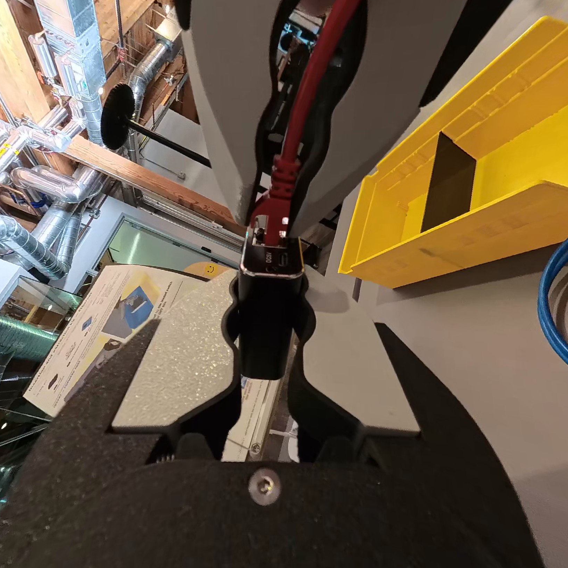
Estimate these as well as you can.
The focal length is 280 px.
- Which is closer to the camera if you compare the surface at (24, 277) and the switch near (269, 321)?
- the switch near (269, 321)
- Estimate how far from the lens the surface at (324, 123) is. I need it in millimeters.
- 86 millimeters
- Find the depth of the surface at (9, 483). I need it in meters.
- 4.292 meters
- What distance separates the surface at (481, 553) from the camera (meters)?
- 0.043 meters
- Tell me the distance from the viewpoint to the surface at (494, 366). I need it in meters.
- 0.299 meters
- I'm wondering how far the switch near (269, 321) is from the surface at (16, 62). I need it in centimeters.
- 328.5 centimeters
